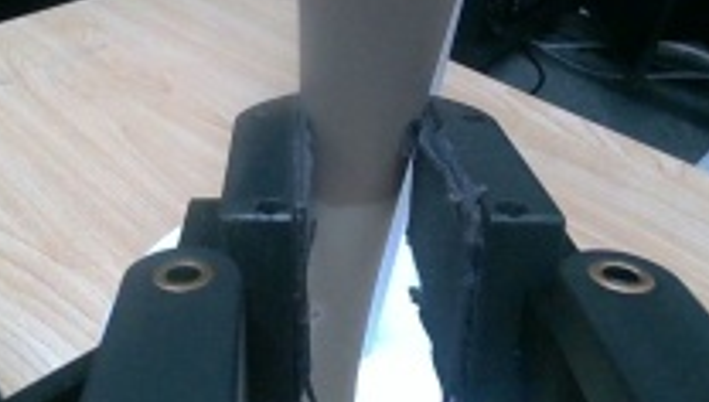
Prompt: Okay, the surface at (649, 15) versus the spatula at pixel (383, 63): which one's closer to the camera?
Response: the spatula at pixel (383, 63)

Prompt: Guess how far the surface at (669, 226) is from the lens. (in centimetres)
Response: 44.3 cm

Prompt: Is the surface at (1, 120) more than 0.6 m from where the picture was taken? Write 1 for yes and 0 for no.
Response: 0

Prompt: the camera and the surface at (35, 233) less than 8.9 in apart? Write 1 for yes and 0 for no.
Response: 0

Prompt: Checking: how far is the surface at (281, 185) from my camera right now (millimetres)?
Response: 79 mm

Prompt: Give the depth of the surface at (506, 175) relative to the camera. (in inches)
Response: 3.3 in

